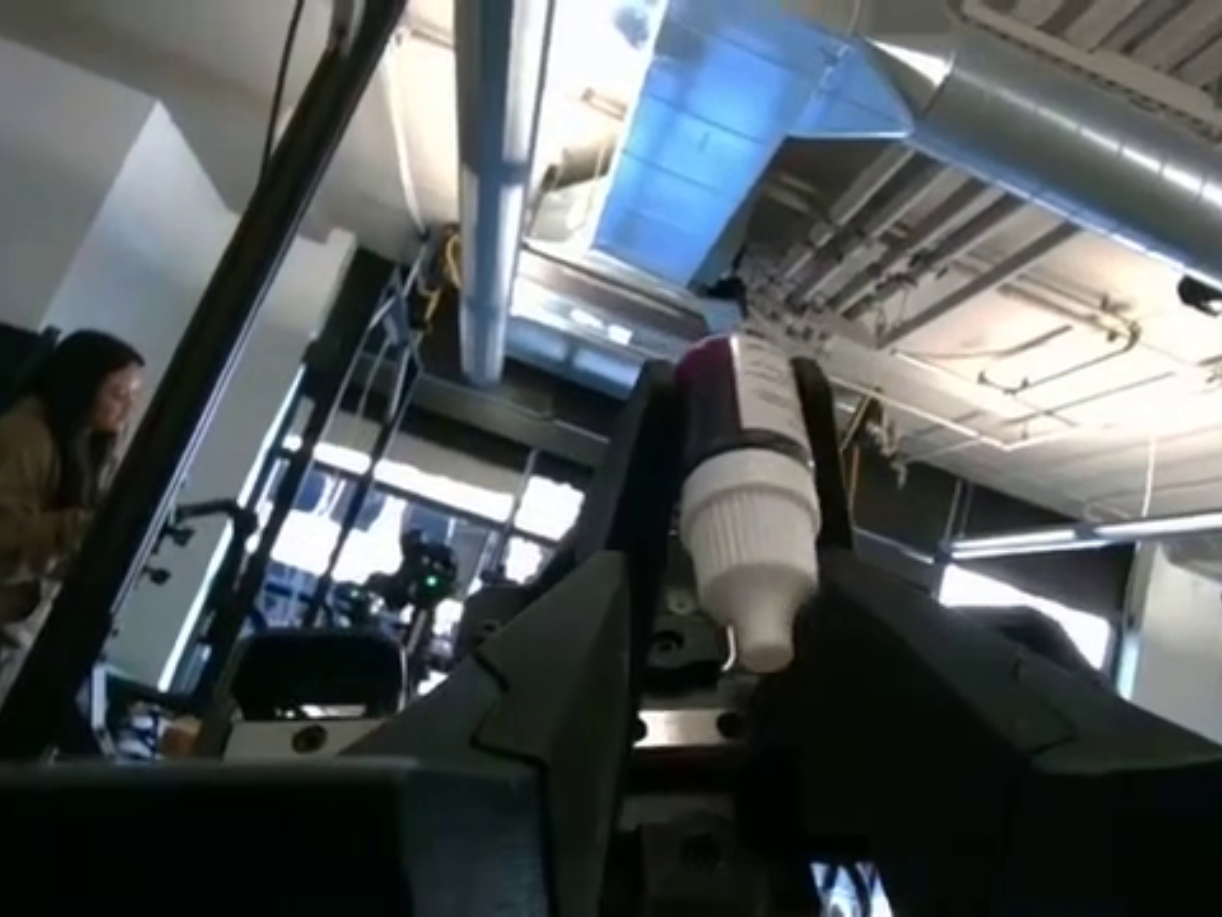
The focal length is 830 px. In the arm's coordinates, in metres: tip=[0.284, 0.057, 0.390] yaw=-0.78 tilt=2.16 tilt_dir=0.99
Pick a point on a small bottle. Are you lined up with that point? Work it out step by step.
Small bottle: at (752, 518)
Where the gripper would land if lowered straight down: (738, 594)
Error right in the picture: about -0.001 m
Error up in the picture: about -0.011 m, after correcting for the viewing angle (in raw pixels, the point is above the landing spot)
Picture right, in the arm's axes = (cos(yaw), sin(yaw)) = (cos(-0.78), sin(-0.78)) = (0.711, -0.703)
Picture up, in the arm's axes = (-sin(yaw), cos(yaw)) = (0.703, 0.711)
Move = error right * picture right + error up * picture up = -0.001 * (0.711, -0.703) + (-0.011) * (0.703, 0.711) = (-0.008, -0.007) m
Target = tip + move = (0.284, 0.057) + (-0.008, -0.007) = (0.276, 0.050) m
Length of the move = sqrt((-0.008)^2 + (-0.007)^2) = 0.011 m
Lined up (within 0.02 m)? 0.011 < 0.02, so yes
